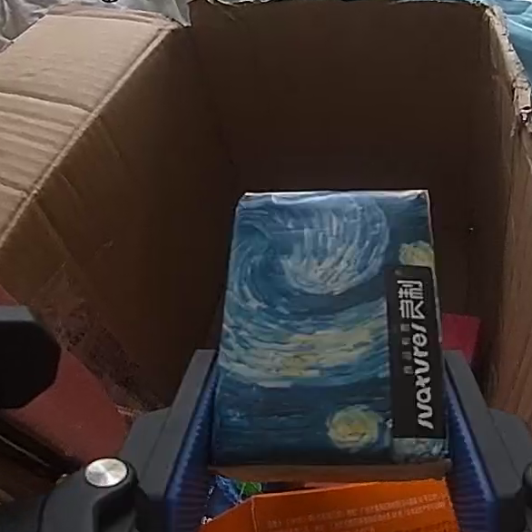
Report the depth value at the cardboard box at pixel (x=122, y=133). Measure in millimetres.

228

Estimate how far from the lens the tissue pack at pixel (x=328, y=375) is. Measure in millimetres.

100

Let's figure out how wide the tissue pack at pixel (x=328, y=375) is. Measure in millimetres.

43

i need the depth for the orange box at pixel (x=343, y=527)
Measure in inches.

5.0

